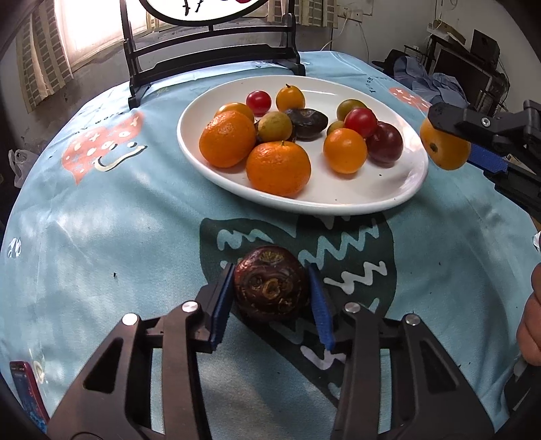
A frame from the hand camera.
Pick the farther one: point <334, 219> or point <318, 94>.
Point <318, 94>.
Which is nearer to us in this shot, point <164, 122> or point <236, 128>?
Point <236, 128>.
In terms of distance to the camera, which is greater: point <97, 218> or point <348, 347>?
Point <97, 218>.
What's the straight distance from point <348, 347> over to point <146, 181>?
19.3 cm.
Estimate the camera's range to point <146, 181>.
16.5 cm.
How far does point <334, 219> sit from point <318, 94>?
20.9 cm.
